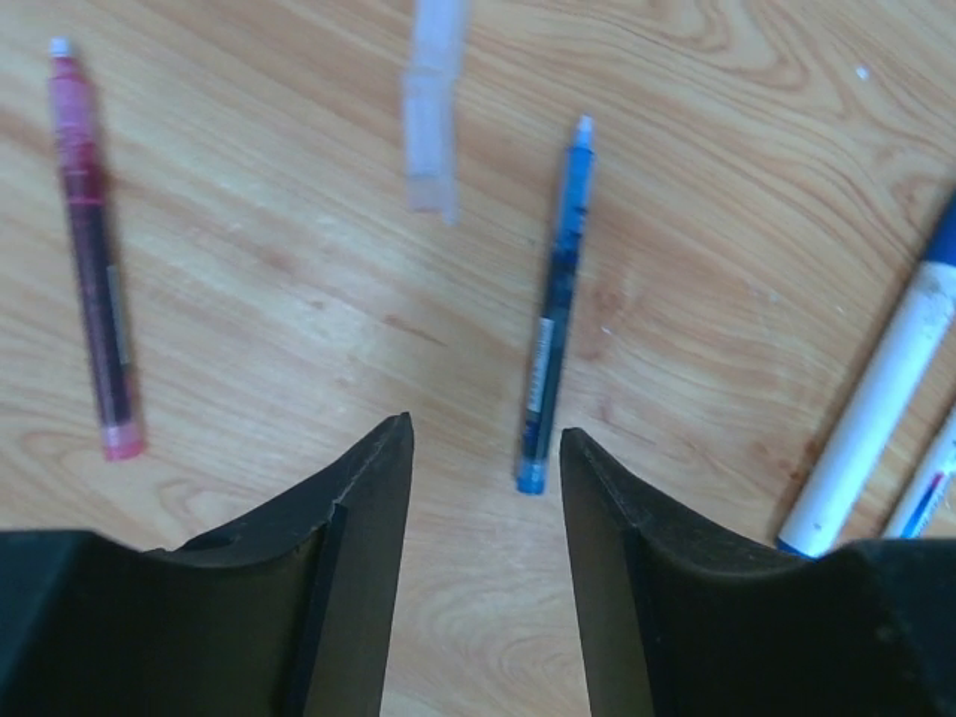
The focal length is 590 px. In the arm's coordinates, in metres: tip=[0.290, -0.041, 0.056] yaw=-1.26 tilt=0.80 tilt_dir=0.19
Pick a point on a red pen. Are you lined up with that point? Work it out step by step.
Red pen: at (70, 97)
Spot straight below the gripper: (470, 409)
Gap right in the picture ≈ -0.117 m
Gap up in the picture ≈ 0.091 m
Picture right, in the arm's axes = (cos(yaw), sin(yaw)) = (cos(-1.26), sin(-1.26)) = (0.306, -0.952)
Picture up, in the arm's axes = (-sin(yaw), cos(yaw)) = (0.952, 0.306)
Move = gap right * picture right + gap up * picture up = -0.117 * (0.306, -0.952) + 0.091 * (0.952, 0.306) = (0.051, 0.139) m
Goal = tip + move = (0.290, -0.041) + (0.051, 0.139) = (0.341, 0.098) m
Length of the move = sqrt(0.051^2 + 0.139^2) = 0.148 m
Lined up (within 0.02 m)? 0.148 >= 0.02, so no
